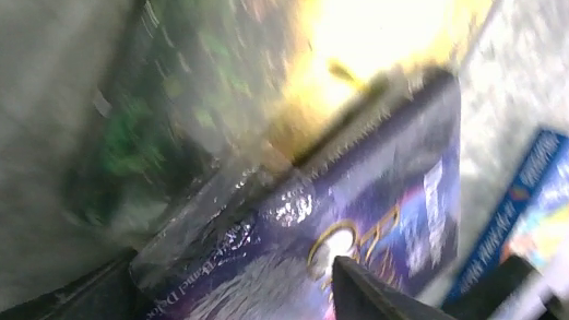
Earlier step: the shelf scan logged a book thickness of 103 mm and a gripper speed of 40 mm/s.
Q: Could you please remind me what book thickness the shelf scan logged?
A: 103 mm
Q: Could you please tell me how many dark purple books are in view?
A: One
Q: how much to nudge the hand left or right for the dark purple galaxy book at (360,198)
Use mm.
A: To line the gripper up with the dark purple galaxy book at (360,198), it needs to move 45 mm to the right.
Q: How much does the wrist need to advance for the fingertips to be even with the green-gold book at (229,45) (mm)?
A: In the gripper's forward direction, the gap from the tips to the green-gold book at (229,45) measures 28 mm.
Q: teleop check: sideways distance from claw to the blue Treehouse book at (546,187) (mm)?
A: Compared with the fingertips, the blue Treehouse book at (546,187) sits off to the side by 239 mm to the right.
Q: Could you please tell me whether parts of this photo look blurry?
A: Yes, parts of the photo look blurry.
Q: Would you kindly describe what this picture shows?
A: A tilted, blurry close-up shows a dark purple book with a shiny cover, a green and gold item behind it, and part of a blue, colourful item at the right, with dark gripper parts at the bottom.
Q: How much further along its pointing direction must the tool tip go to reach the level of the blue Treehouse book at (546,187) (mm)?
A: Depth-wise, along the approach, the blue Treehouse book at (546,187) lies in front of the fingers by 150 mm.
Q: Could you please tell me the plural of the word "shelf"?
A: Shelves
